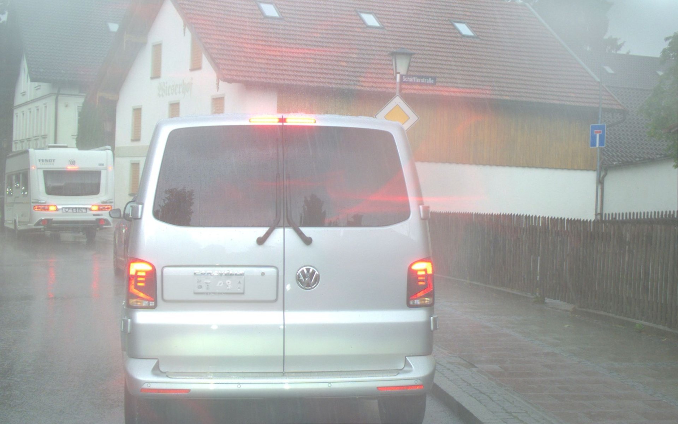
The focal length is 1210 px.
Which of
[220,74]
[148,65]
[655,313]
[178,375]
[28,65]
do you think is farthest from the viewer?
[28,65]

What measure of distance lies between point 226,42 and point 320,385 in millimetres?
33035

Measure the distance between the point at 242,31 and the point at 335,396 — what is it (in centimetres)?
3418

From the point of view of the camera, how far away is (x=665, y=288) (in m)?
11.8

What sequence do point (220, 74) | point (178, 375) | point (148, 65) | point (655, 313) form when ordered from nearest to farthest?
point (178, 375), point (655, 313), point (220, 74), point (148, 65)

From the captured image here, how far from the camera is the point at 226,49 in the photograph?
38.6 m

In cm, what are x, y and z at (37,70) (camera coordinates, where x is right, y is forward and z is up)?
(-1748, 7083, 800)

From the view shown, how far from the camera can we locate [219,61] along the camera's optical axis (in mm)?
40787

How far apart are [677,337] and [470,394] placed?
540cm

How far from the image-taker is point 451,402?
667cm

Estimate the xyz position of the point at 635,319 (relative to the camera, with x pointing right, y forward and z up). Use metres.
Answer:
(3.10, 12.55, -1.15)

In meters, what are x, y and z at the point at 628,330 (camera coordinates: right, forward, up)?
(3.02, 12.56, -1.26)

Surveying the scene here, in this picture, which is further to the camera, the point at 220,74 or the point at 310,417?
the point at 220,74

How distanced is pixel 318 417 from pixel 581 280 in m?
8.14

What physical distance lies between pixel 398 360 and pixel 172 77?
38.7 meters

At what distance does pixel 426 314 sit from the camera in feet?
22.2

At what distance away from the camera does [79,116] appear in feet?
205

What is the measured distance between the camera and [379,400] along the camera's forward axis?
662cm

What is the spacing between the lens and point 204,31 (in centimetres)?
3930

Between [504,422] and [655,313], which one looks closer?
[504,422]

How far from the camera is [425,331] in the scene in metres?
6.66

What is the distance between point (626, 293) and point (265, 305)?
7.09 meters

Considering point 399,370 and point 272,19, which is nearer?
point 399,370
